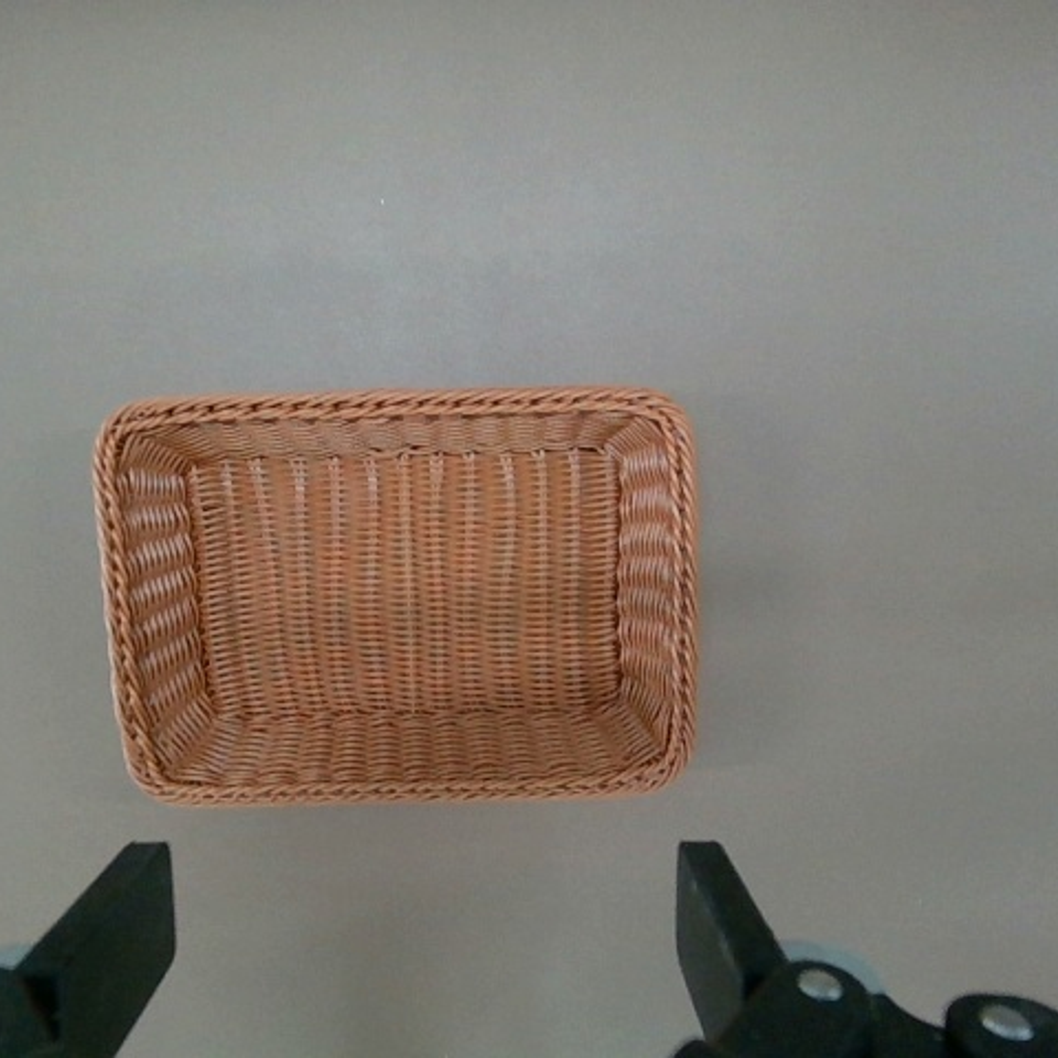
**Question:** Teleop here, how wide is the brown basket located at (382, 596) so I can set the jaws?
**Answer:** about 240 mm

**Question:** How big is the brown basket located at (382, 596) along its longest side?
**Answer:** about 338 mm

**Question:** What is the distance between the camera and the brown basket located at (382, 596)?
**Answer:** about 550 mm

